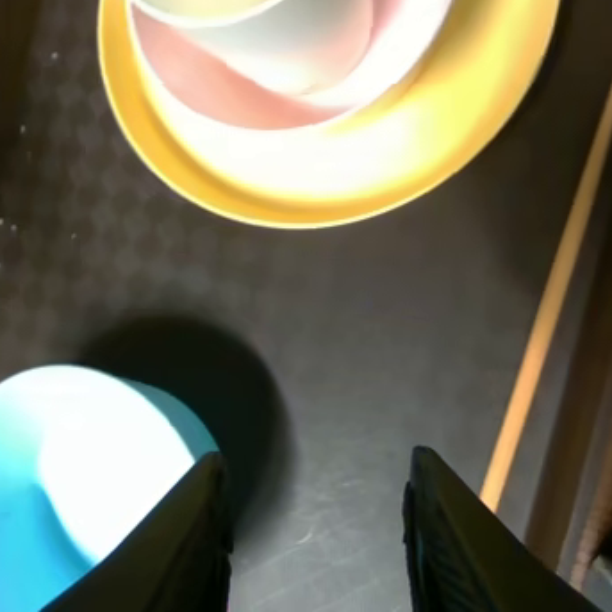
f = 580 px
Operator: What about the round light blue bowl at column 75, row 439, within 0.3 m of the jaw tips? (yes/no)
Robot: yes
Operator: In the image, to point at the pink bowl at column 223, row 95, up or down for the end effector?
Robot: up
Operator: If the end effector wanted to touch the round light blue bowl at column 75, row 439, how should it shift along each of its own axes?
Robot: left: 0.103 m, down: 0.096 m, forward: 0.132 m
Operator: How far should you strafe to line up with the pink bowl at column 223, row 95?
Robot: left: 0.031 m
